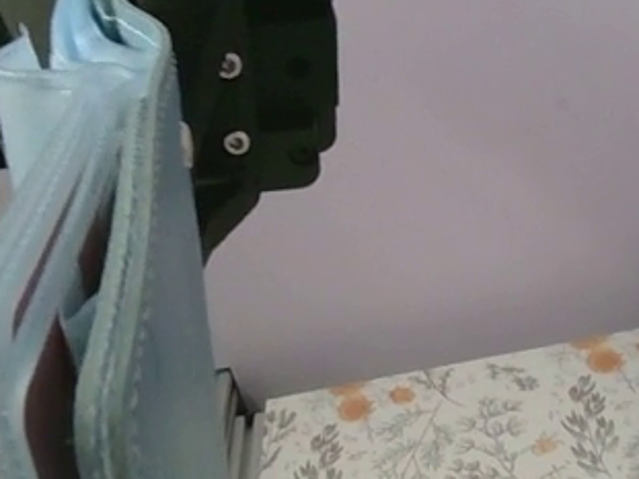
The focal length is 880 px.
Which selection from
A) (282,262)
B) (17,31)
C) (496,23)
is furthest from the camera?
(282,262)

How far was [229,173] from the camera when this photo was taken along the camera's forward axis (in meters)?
0.235

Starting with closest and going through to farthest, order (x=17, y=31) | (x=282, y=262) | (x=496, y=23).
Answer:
(x=17, y=31)
(x=496, y=23)
(x=282, y=262)

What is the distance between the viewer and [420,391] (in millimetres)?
705

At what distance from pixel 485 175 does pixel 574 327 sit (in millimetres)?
170

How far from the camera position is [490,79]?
651 millimetres

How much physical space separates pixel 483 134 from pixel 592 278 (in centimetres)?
16.4

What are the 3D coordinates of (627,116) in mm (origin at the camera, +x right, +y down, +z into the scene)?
(236, -94, 662)

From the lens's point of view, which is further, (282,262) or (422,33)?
(282,262)

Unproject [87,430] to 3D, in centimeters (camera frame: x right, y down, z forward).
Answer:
(-2.0, 1.7, 7.7)

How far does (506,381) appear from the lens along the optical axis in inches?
27.14

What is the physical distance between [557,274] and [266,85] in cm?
54.2

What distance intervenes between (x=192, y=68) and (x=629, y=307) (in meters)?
0.622

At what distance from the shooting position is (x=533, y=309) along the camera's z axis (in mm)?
744

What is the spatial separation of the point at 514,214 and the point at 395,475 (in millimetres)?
229

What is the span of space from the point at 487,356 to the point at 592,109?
235 mm

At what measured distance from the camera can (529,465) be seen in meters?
0.603

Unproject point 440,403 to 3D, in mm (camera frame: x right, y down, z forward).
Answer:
(97, 131, 686)

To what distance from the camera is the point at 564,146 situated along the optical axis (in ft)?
2.215

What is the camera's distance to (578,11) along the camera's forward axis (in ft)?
2.054

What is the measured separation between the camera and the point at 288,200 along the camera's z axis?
0.702m
